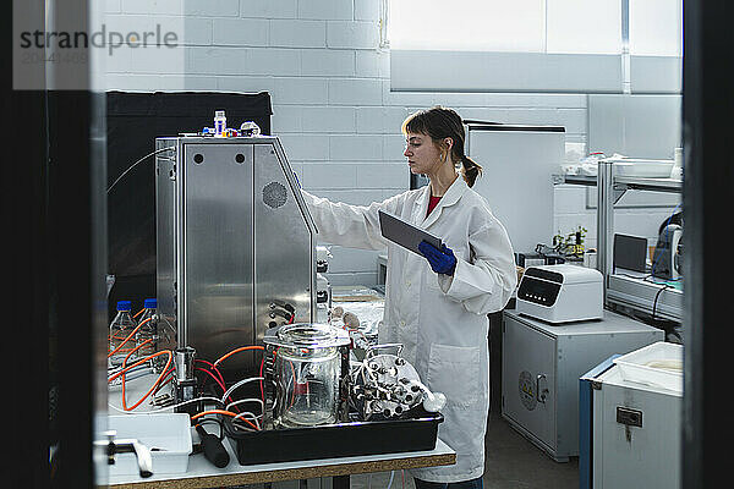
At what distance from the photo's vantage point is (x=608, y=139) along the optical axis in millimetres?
4852

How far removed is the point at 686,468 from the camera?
1.72 feet

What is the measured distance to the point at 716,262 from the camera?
506 millimetres

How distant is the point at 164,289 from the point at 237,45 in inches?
89.4

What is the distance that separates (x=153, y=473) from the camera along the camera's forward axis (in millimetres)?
1599

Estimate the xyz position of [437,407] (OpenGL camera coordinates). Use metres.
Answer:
(0.16, -0.37, -1.78)

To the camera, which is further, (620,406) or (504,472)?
(504,472)

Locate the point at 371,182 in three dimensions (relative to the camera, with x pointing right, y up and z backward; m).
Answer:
(0.02, 0.36, -4.57)

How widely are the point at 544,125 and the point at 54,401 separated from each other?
451 centimetres

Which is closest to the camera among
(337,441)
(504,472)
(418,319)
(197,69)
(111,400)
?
(337,441)

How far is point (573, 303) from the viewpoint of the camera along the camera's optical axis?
11.6 ft

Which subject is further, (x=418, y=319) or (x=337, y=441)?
(x=418, y=319)

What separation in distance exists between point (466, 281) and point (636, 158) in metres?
2.93

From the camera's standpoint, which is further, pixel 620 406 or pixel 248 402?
pixel 620 406

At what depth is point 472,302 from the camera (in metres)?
2.50

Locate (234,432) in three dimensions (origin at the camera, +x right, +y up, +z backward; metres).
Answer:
(-0.28, -0.39, -1.65)

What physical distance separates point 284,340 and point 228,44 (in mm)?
2902

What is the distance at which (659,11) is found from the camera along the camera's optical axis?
4.83 metres

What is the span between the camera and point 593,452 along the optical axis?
273 cm

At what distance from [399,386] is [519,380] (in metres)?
2.05

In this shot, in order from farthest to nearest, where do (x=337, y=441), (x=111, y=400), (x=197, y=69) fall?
1. (x=197, y=69)
2. (x=111, y=400)
3. (x=337, y=441)

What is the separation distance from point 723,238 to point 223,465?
4.32ft

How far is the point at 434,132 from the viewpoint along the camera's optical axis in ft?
8.80
